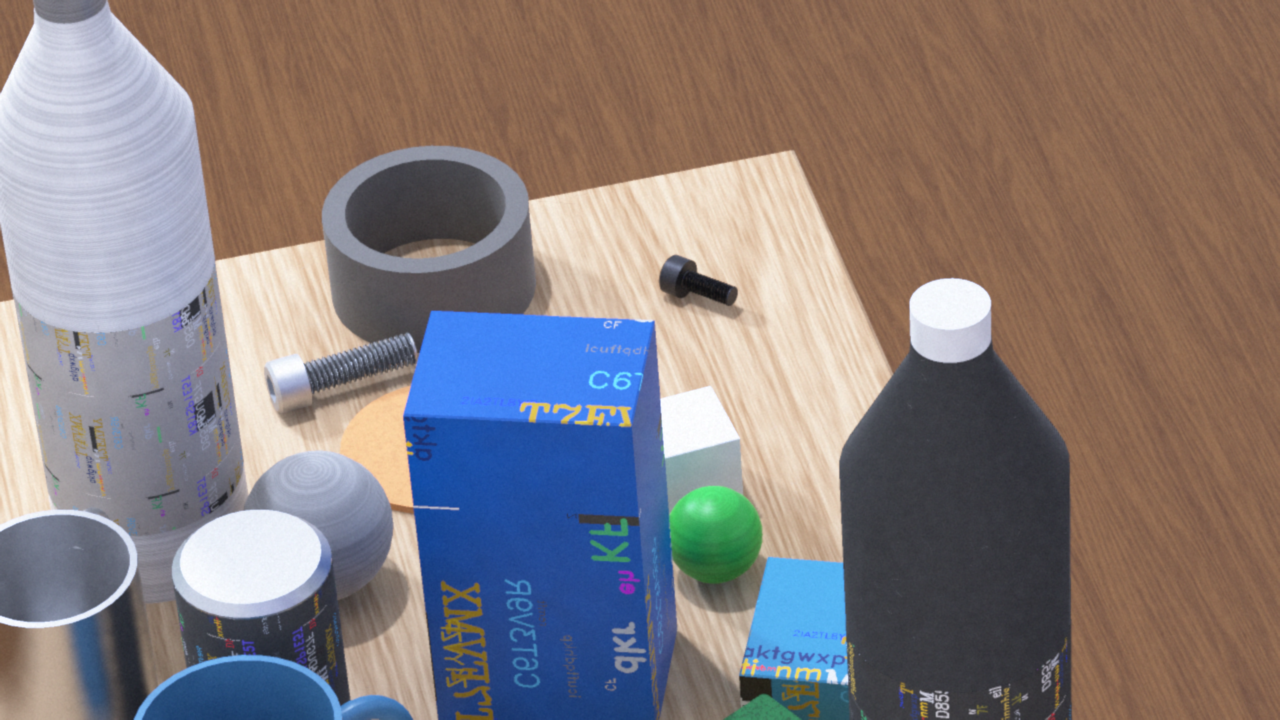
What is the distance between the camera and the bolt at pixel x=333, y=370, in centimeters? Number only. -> 232
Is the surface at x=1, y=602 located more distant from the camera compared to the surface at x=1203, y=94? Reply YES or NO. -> NO
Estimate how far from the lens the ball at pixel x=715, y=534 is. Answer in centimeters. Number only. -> 219
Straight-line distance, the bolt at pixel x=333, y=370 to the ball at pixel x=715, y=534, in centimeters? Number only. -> 23
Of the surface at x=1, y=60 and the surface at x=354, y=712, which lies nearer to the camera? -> surface at x=354, y=712
